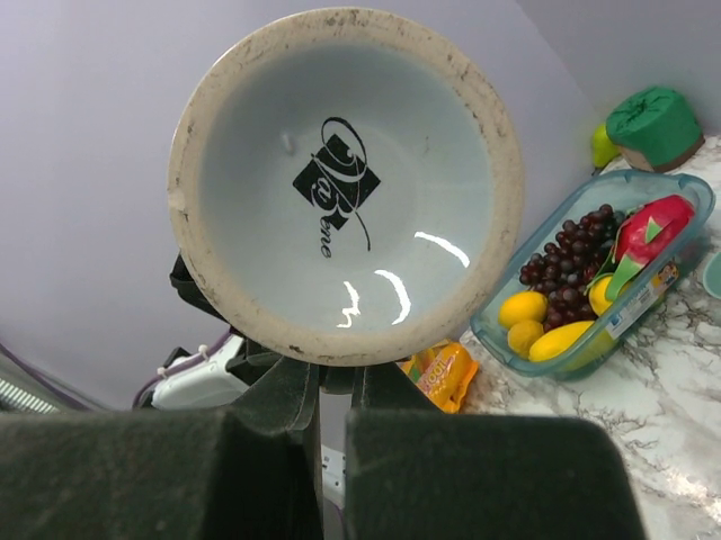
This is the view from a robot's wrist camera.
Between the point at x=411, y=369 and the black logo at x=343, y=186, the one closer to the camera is the black logo at x=343, y=186.
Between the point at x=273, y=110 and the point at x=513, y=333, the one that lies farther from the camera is the point at x=513, y=333.
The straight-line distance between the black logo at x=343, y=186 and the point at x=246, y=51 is 1.2 in.
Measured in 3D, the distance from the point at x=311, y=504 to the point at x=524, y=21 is 37.5 in.
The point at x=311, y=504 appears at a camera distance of 2.6 in.
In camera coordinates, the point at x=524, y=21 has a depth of 32.1 in.
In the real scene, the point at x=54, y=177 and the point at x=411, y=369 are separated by 26.2 in, point to point.
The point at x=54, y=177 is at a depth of 25.9 in.
